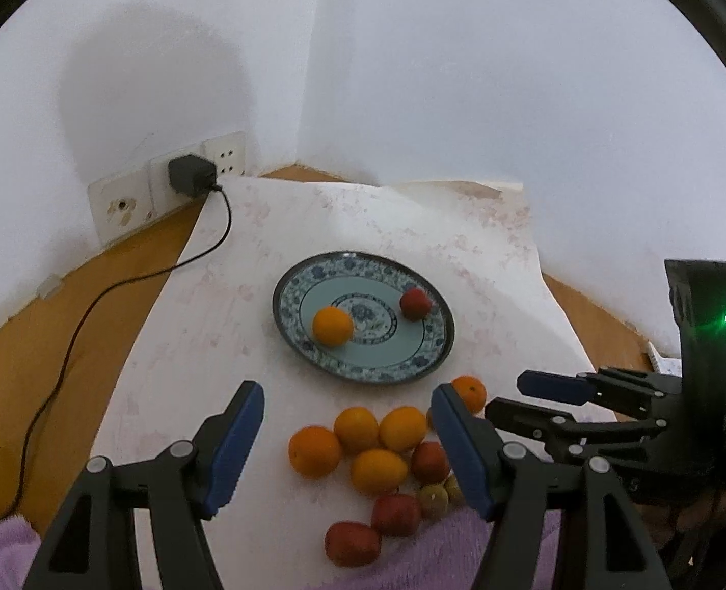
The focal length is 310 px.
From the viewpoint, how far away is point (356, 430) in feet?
0.632

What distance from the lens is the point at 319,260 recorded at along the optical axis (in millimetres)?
340

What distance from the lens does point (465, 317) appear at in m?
0.346

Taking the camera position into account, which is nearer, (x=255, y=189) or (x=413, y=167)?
(x=255, y=189)

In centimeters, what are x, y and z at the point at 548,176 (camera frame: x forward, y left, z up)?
(39.8, -28.9, 18.6)

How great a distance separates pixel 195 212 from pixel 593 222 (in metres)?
0.615

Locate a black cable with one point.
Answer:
(104, 293)

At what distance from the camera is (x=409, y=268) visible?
0.358 meters

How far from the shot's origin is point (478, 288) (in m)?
0.394

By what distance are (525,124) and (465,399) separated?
1.329 feet

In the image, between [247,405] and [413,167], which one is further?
[413,167]

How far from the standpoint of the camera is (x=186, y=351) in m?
0.235

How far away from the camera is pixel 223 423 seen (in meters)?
0.082

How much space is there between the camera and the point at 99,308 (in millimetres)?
240

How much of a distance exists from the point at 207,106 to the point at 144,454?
0.437 metres

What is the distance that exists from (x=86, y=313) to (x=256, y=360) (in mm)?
184

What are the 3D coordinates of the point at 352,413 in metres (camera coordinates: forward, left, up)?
(0.198, 0.006, -0.079)

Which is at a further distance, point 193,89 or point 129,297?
point 193,89
